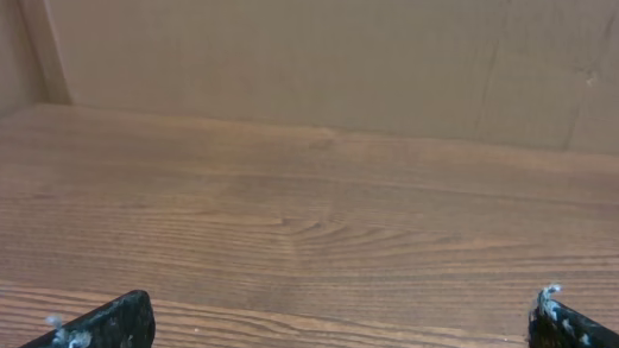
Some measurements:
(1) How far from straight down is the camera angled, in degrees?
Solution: 60 degrees
